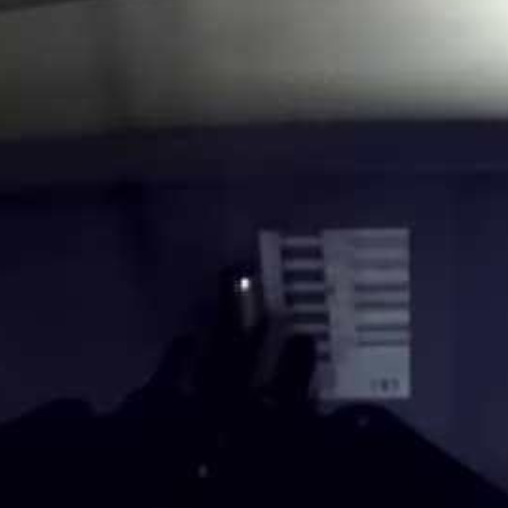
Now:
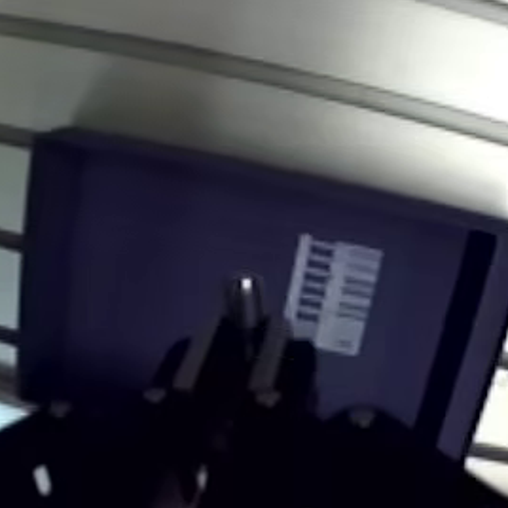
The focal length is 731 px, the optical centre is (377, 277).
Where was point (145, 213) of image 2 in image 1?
[16, 256]
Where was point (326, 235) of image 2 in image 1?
[304, 227]
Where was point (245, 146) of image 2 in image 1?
[126, 108]
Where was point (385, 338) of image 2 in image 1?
[449, 362]
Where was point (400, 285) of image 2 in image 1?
[454, 276]
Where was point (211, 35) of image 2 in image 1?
out of view
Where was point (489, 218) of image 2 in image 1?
out of view
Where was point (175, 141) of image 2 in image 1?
[21, 132]
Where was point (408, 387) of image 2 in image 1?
[504, 424]
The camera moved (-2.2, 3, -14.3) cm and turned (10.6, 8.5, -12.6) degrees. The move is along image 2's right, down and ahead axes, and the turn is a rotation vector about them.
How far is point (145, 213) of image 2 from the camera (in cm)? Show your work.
Same point in image 1: (16, 256)
Lens distortion: too large to triangulate
Estimated depth ≈ 30.6 cm
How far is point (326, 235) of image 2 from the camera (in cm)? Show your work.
Same point in image 1: (304, 227)
Lens distortion: small
With the camera's turn undone = (304, 227) rotated by (-10.6, -8.5, 12.6) degrees = (190, 335)
Disparity in x = 190 - 326 = -136 px
Pixels from centre = 190 - 377 = -187 px
Depth = (focal length × move right - pixels from centre × move ahead) / disparity = (731 × (-2.2) - (-187) × (-14.3)) / (-136) = (-1608.2 - 2674.1) / (-136) = -4282.3 / (-136) = 31.5 cm
